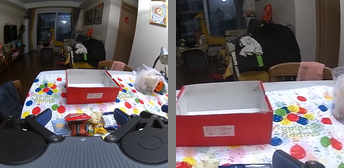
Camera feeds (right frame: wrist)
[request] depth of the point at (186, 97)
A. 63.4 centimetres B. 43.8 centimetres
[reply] A
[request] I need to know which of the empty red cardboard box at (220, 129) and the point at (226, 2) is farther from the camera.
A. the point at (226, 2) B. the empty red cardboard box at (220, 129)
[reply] A
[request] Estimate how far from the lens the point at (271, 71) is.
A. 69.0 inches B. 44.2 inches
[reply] B
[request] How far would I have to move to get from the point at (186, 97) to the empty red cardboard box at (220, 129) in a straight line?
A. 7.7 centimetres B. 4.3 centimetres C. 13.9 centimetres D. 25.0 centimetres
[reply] D
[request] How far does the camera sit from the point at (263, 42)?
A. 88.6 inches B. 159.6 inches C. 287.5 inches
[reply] A
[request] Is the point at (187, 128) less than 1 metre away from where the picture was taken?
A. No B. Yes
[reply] B
